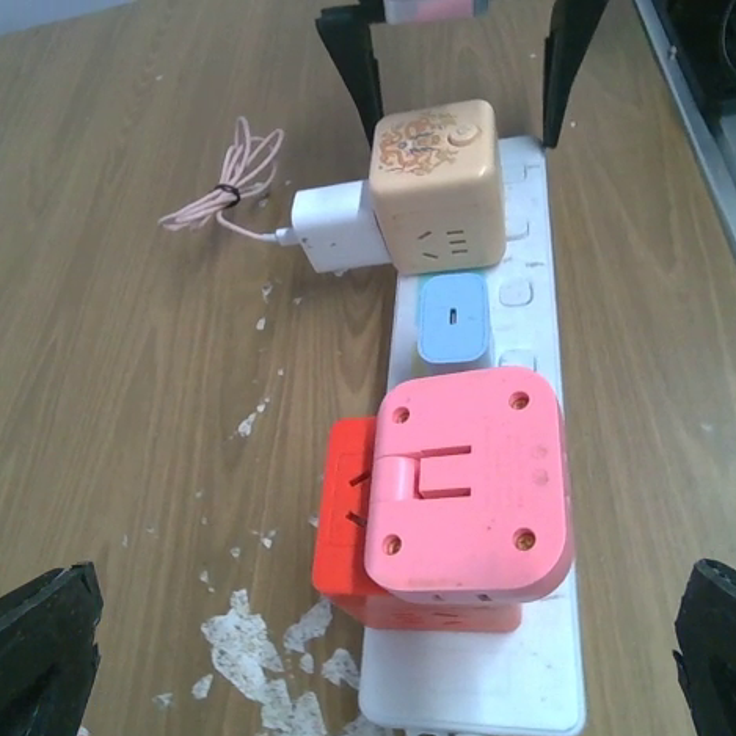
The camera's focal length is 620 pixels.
For a straight-on approach to the beige cube adapter, shift the end effector 0.024 m to the right and 0.032 m up.
The pink plug at (468,498) appears at a camera distance of 0.165 m.
The along-axis distance from the fingertips to the light blue plug at (454,320) works out to 0.162 m.
Horizontally, the pink plug at (468,498) is offset from the gripper to the right.
To be level with the beige cube adapter, the gripper must still advance 0.206 m.
